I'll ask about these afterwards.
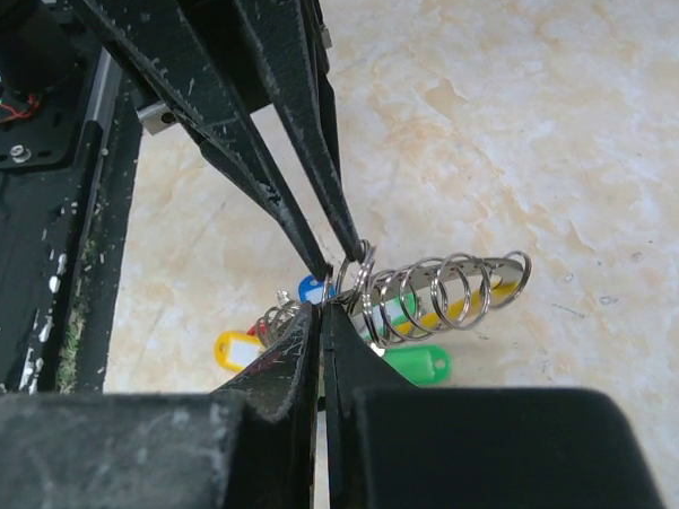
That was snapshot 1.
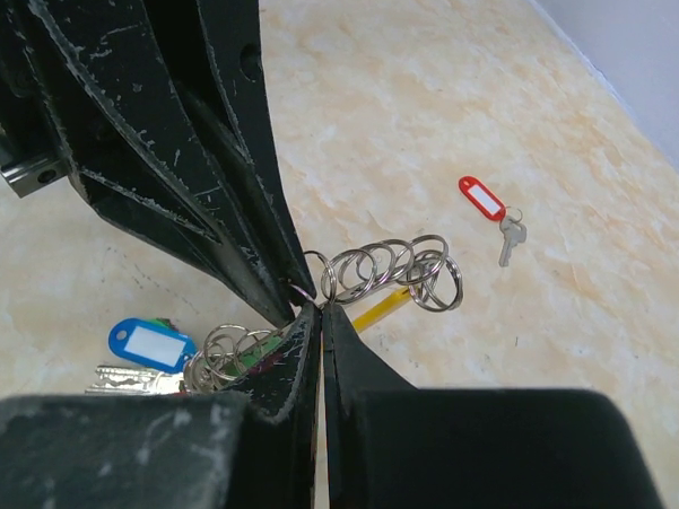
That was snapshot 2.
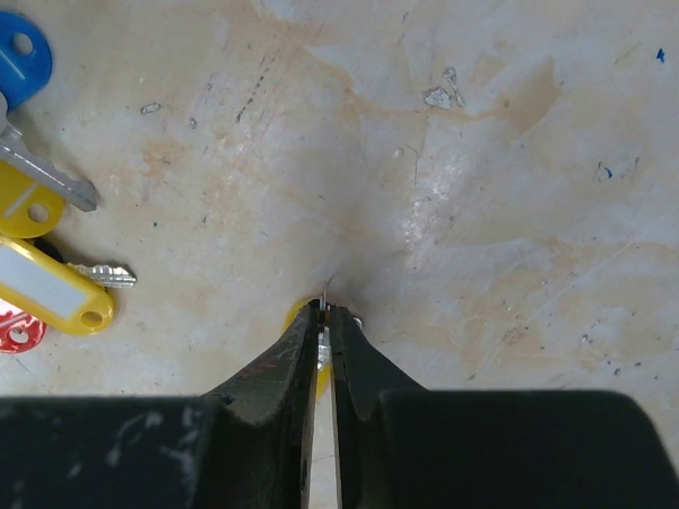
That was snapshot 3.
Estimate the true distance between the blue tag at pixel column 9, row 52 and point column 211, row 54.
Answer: ~0.055 metres
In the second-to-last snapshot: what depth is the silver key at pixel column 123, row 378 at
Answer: ~0.231 metres
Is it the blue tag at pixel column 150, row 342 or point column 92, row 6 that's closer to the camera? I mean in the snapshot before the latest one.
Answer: point column 92, row 6
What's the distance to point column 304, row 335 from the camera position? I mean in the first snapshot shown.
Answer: ~0.110 metres
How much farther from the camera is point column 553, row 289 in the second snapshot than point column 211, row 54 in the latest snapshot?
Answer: 0.228 metres
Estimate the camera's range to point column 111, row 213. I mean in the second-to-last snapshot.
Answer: ~0.152 metres
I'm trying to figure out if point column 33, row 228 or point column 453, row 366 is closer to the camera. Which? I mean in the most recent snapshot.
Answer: point column 33, row 228
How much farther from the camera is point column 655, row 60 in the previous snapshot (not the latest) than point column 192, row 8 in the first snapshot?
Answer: 0.365 metres
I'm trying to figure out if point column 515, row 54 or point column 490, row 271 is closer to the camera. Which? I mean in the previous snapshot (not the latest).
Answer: point column 490, row 271
